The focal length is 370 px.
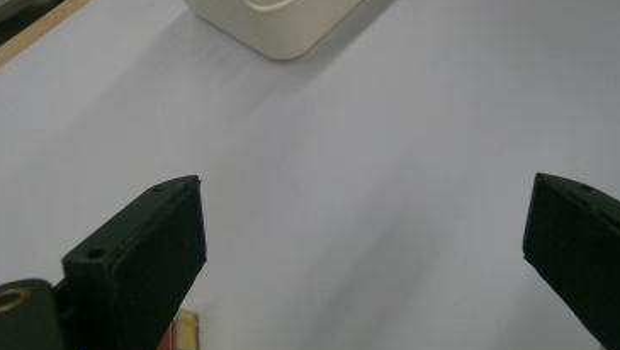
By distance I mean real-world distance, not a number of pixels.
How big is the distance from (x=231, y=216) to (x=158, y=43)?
0.559ft

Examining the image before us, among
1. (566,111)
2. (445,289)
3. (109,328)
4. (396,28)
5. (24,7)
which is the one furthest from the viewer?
(24,7)

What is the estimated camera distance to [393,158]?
0.202 m

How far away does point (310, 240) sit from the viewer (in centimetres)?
19.0

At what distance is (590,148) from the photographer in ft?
0.593

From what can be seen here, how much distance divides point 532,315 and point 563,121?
4.11 inches

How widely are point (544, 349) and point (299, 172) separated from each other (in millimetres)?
140

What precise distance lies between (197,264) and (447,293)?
0.119 m

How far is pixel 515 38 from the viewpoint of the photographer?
22.3cm

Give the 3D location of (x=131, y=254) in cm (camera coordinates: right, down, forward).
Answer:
(-3.2, 1.4, 6.7)

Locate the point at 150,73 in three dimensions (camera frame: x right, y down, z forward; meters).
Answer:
(-0.118, -0.075, 0.276)

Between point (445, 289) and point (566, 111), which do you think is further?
point (566, 111)

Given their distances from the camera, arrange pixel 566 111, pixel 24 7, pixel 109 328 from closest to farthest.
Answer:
pixel 109 328 < pixel 566 111 < pixel 24 7

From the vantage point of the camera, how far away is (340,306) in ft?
0.562

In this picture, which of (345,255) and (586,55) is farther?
(586,55)

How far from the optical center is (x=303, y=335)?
16.9 cm

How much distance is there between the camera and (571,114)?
19.2cm

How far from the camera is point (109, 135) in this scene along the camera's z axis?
255 mm

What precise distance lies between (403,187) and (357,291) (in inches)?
2.30

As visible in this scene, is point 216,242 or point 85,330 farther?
point 216,242

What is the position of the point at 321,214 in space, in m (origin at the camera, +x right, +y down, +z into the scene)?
(0.006, 0.021, 0.195)

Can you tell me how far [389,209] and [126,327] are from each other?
0.469ft

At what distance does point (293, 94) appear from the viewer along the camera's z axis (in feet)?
0.782
